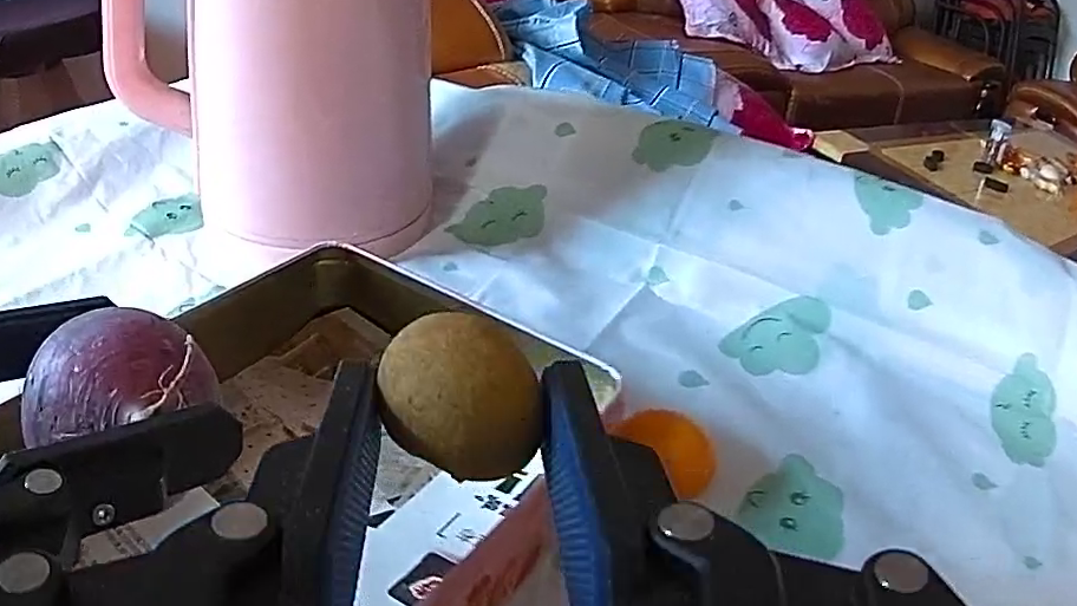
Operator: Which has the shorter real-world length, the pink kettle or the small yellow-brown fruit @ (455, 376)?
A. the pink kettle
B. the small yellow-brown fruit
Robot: B
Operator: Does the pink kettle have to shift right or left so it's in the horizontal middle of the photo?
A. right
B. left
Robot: A
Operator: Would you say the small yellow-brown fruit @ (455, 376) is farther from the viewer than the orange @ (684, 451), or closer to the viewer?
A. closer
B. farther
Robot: A
